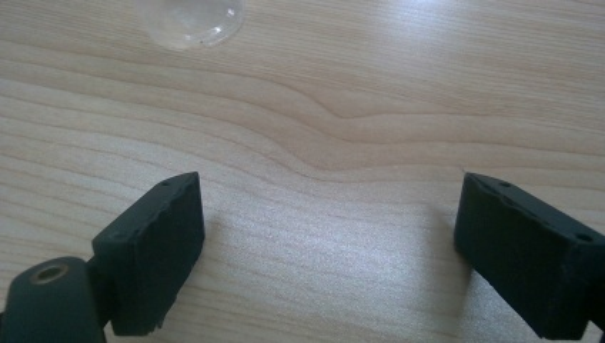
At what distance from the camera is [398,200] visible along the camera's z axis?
4.26 inches

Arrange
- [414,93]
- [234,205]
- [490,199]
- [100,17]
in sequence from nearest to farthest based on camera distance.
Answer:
[490,199]
[234,205]
[414,93]
[100,17]

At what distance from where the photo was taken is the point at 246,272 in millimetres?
97

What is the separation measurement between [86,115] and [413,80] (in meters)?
0.14

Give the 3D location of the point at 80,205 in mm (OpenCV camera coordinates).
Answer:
(-77, 12, 107)

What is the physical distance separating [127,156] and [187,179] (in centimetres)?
5.0

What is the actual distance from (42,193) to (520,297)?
0.15 metres

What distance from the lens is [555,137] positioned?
12.1 centimetres

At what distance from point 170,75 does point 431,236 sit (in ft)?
0.41

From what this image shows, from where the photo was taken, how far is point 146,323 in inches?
2.40

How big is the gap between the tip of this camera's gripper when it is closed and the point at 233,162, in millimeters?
36

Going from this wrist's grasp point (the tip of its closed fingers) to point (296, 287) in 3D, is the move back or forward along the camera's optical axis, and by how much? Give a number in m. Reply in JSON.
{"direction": "back", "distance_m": 0.018}

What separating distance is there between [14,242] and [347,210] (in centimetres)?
11.0

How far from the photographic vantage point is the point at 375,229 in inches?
4.07

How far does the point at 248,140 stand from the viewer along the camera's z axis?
12.0cm

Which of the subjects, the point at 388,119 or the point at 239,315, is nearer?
the point at 239,315

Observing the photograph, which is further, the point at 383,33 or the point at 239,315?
the point at 383,33

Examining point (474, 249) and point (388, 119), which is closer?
point (474, 249)

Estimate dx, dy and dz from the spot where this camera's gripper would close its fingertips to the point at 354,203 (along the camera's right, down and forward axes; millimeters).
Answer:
(9, 5, -5)

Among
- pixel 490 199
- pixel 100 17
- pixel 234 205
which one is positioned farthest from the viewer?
pixel 100 17

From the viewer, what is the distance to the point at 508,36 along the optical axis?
0.15 meters

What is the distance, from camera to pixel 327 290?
0.309ft

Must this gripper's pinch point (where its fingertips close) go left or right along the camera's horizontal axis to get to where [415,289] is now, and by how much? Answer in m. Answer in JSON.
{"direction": "right", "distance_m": 0.026}

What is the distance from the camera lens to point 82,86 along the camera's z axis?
0.13 metres

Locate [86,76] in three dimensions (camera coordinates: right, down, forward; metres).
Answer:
(-0.095, -0.042, 0.135)

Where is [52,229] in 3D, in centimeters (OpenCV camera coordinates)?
(-8.4, 2.0, 10.3)

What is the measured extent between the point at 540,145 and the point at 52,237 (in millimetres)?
179
